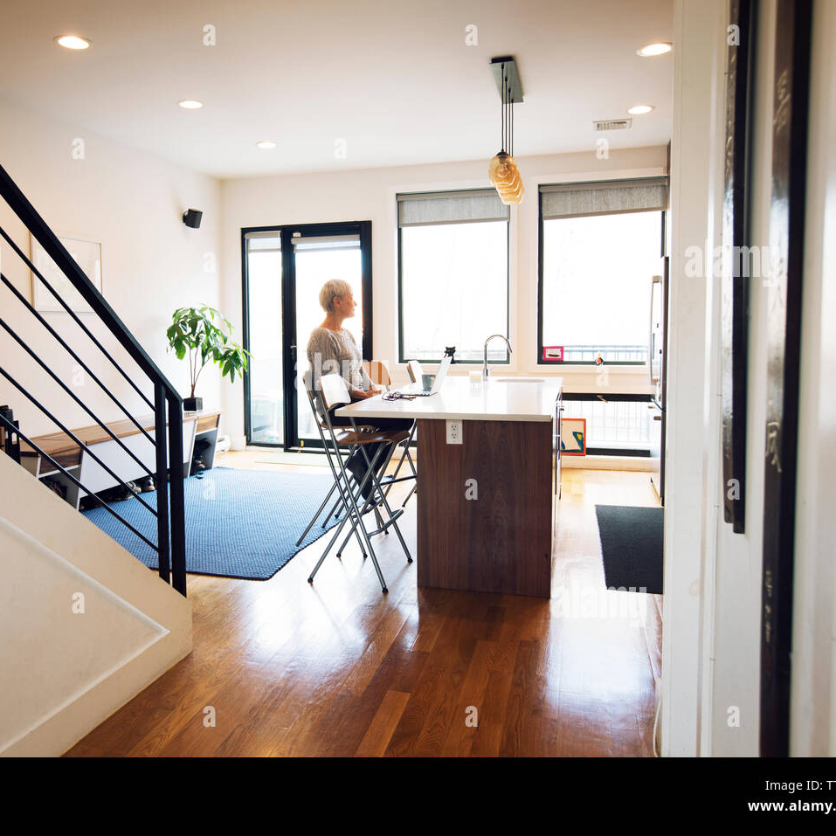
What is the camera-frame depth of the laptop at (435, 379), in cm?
424.2
